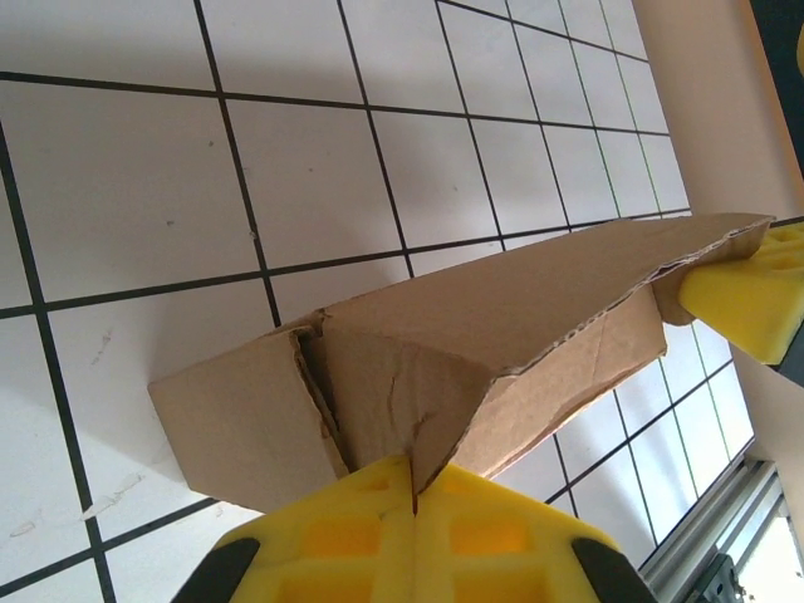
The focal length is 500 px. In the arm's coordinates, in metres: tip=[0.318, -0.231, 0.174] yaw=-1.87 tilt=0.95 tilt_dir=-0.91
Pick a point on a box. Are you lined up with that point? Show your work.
Box: pixel (459, 364)
Spot straight below the gripper: (283, 471)
Gap right in the image ≈ -0.008 m (as if seen from straight overhead; perspective puts the point's pixel right of the landing spot)
Gap up in the image ≈ 0.019 m
Image right, in the arm's axes = (cos(yaw), sin(yaw)) = (cos(-1.87), sin(-1.87)) = (-0.295, -0.956)
Image up, in the arm's axes = (-sin(yaw), cos(yaw)) = (0.956, -0.295)
Move = gap right × image right + gap up × image up = -0.008 × (-0.295, -0.956) + 0.019 × (0.956, -0.295) = (0.021, 0.002) m
New position = tip + move = (0.318, -0.231) + (0.021, 0.002) = (0.339, -0.229) m
Length of the move = √(0.021² + 0.002²) = 0.021 m
Lined up (within 0.02 m)? 0.021 ≥ 0.02, so no
